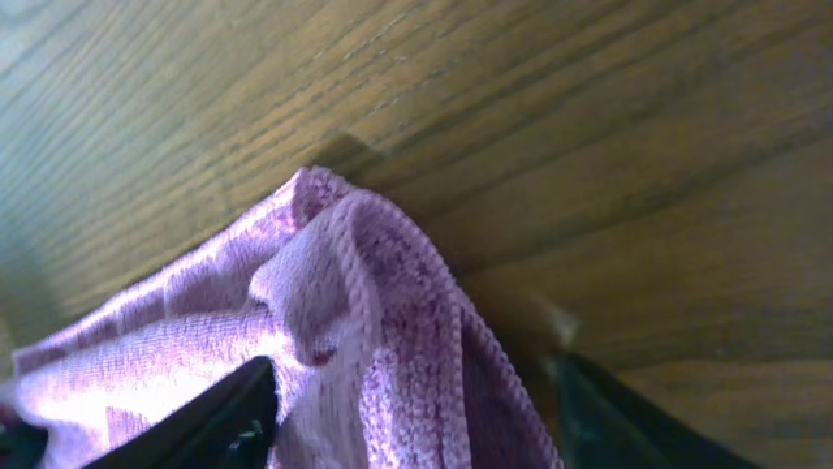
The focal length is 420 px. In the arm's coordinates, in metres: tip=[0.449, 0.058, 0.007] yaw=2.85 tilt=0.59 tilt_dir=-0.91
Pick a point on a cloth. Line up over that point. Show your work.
Cloth: at (319, 288)
Spot straight below the gripper: (411, 387)
Error right in the picture ≈ -0.015 m
Error up in the picture ≈ 0.024 m
Picture right, in the arm's axes = (cos(yaw), sin(yaw)) = (cos(2.85), sin(2.85)) = (-0.958, 0.287)
Picture up, in the arm's axes = (-sin(yaw), cos(yaw)) = (-0.287, -0.958)
Move = error right × picture right + error up × picture up = -0.015 × (-0.958, 0.287) + 0.024 × (-0.287, -0.958) = (0.007, -0.027) m
Target = tip + move = (0.449, 0.058) + (0.007, -0.027) = (0.456, 0.031) m
Distance to move = √(0.007² + (-0.027)²) = 0.028 m
Lined up to begin with (within 0.02 m)? 0.028 ≥ 0.02, so no
